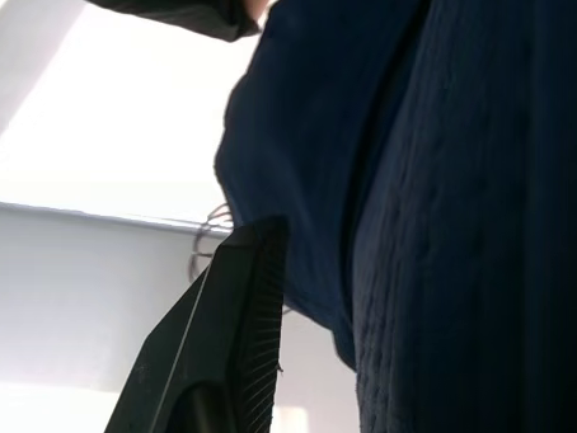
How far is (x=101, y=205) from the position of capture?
1076mm

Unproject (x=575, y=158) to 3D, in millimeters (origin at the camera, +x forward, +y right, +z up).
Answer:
(56, 34, 7)

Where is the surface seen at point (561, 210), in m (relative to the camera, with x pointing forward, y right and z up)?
(0.057, 0.032, 0.001)

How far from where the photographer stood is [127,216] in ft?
3.51

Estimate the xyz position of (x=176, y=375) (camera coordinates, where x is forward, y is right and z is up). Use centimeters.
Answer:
(6.4, -1.4, -2.0)

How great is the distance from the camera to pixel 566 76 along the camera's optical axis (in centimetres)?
5.7

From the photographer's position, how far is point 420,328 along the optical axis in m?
0.07

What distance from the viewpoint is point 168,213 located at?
3.509 ft

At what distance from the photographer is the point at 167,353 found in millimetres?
69

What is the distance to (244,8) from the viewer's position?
2.863 ft

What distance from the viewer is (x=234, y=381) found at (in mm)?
65

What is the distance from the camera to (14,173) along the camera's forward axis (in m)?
1.08
